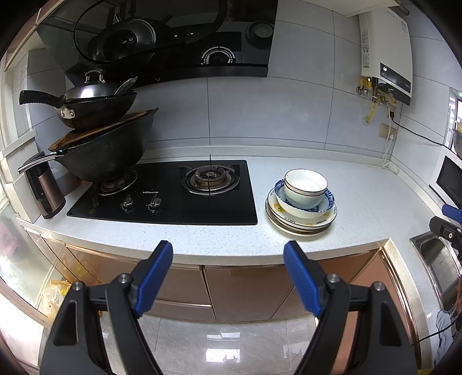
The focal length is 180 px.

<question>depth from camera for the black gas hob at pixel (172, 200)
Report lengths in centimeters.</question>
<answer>Approximately 54.0 centimeters.</answer>
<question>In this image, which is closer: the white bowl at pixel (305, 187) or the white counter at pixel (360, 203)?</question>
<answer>The white bowl.</answer>
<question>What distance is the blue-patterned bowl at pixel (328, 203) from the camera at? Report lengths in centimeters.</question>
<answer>Approximately 41.0 centimeters.</answer>
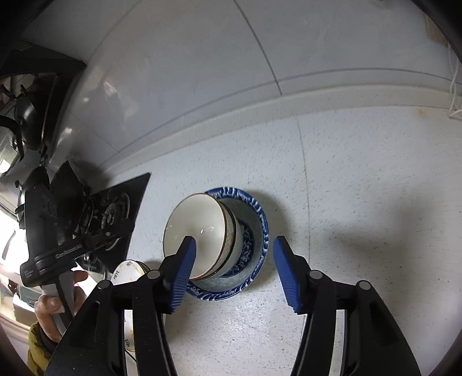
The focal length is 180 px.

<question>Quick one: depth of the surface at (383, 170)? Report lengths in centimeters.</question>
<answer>Approximately 22.4 centimeters.</answer>
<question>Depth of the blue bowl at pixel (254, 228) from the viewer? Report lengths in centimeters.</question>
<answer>Approximately 28.4 centimeters.</answer>
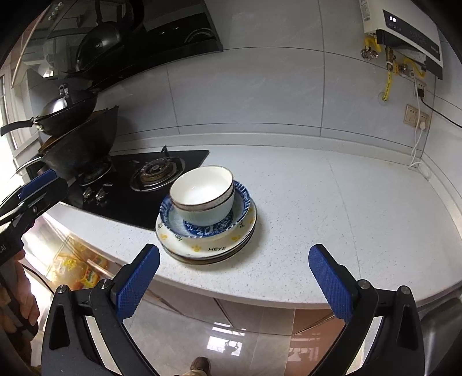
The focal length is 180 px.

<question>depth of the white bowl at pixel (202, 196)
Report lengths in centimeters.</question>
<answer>Approximately 28.2 centimeters.</answer>
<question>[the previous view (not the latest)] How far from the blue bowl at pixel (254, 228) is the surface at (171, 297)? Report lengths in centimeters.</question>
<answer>Approximately 22.2 centimeters.</answer>
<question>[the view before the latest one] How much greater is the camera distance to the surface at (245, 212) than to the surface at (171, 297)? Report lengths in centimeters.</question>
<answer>Approximately 21.8 centimeters.</answer>
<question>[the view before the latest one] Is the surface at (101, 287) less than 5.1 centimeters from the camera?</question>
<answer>No.</answer>
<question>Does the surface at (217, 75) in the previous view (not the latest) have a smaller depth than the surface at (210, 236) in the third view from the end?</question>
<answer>Yes.</answer>
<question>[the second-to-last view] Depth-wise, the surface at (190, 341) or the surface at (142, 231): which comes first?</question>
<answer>The surface at (190, 341).</answer>
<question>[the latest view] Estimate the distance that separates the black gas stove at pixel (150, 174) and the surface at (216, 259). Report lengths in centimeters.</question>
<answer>Approximately 39.9 centimeters.</answer>
